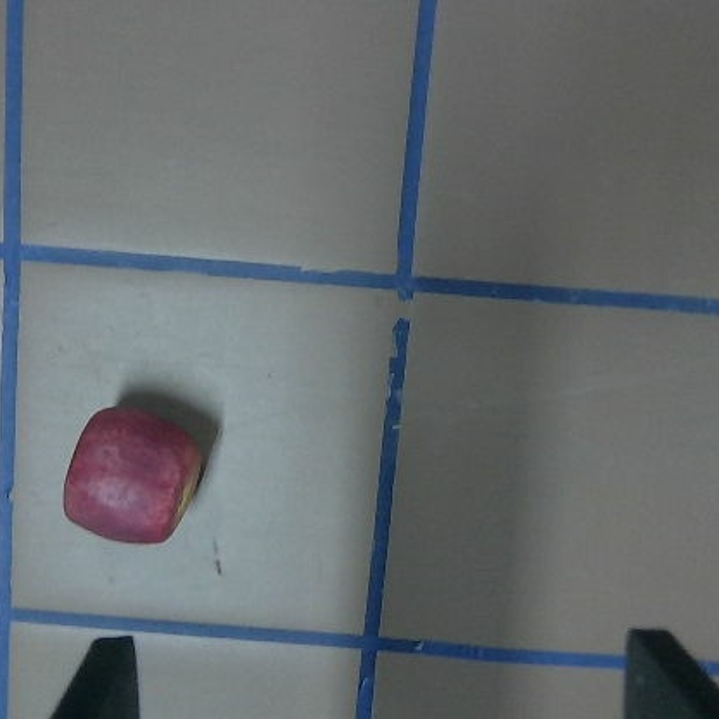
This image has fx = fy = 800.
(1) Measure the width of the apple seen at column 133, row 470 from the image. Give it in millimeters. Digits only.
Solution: 69
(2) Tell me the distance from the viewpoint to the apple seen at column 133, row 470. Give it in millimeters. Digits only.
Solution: 441
